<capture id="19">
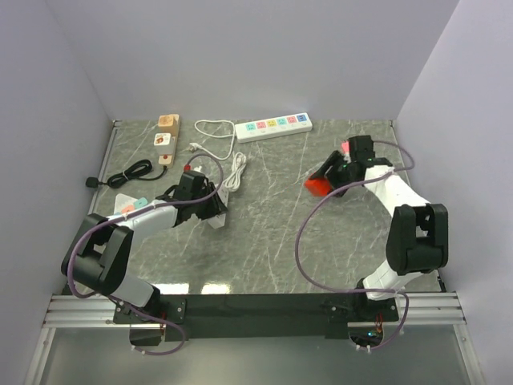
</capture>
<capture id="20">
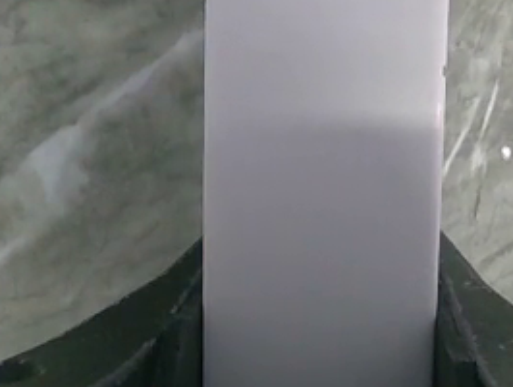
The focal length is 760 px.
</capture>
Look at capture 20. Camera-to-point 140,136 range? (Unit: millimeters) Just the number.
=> 165
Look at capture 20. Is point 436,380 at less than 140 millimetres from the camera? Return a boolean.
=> True
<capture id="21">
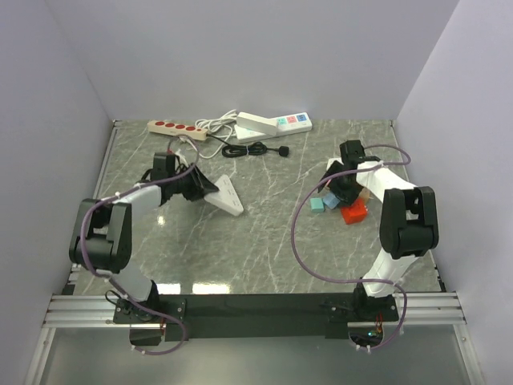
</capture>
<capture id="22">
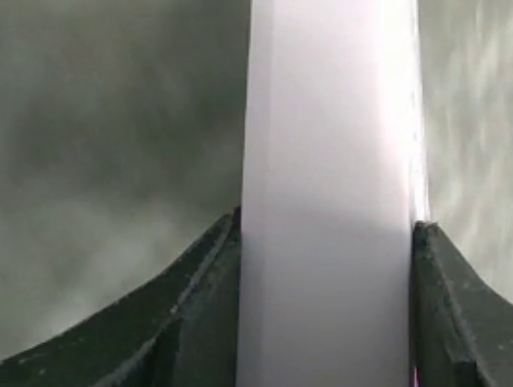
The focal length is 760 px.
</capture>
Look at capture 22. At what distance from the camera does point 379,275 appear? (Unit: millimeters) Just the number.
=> 127
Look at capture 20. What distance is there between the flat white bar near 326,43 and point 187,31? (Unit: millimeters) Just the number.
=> 75
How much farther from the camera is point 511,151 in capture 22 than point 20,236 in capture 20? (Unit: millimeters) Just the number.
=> 161
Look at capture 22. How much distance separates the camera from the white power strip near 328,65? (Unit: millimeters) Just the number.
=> 137
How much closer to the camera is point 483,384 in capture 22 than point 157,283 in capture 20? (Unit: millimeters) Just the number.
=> 42
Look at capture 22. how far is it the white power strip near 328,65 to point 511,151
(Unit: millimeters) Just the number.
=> 213
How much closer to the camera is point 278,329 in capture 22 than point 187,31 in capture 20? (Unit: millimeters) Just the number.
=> 33
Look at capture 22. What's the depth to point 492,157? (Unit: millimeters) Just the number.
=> 315
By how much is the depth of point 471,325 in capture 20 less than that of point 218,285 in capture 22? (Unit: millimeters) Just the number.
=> 22
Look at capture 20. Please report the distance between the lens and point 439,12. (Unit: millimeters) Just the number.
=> 90
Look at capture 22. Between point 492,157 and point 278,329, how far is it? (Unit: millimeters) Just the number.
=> 214
